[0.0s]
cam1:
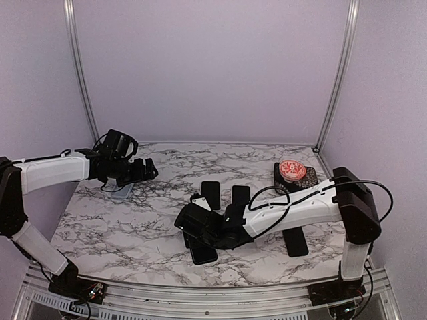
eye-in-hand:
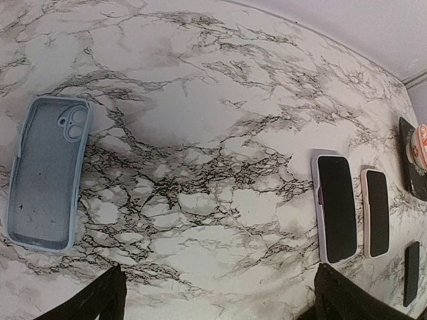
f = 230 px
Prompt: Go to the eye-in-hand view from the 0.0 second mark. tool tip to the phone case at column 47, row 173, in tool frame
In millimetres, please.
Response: left by 166 mm, up by 6 mm, forward by 92 mm

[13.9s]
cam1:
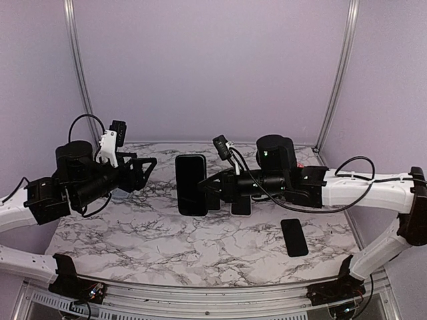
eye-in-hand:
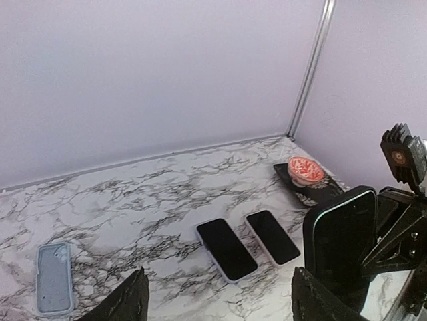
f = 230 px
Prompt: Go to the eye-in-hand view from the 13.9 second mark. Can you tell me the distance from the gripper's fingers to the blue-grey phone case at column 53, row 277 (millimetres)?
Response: 414 mm

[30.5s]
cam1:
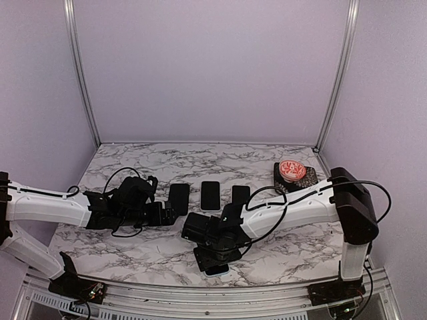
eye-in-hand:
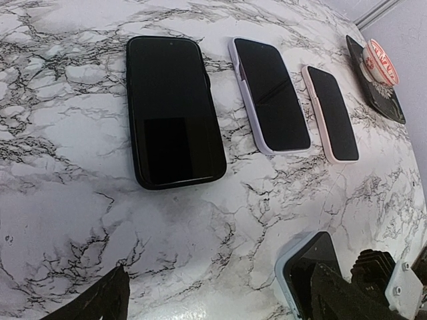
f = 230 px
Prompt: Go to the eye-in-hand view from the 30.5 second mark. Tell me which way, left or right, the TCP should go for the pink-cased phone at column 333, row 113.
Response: right

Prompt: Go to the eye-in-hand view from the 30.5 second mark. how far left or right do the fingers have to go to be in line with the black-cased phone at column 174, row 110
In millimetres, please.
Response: left by 38 mm

